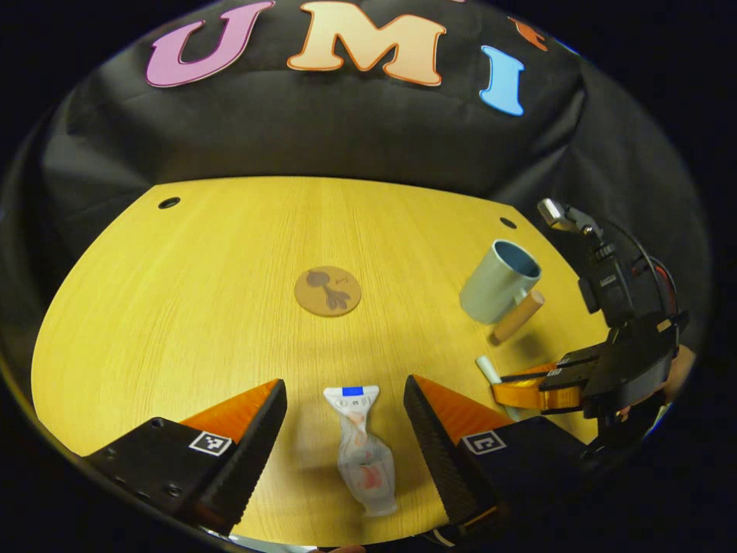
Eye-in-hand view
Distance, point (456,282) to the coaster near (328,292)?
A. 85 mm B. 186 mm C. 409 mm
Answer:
B
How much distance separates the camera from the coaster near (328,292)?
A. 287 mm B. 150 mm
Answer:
A
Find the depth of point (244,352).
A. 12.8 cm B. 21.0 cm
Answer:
B
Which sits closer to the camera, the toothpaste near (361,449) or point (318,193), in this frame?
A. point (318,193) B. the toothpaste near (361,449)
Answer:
B
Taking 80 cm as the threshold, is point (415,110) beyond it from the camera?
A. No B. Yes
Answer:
A
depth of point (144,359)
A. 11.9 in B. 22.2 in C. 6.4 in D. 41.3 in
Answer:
C
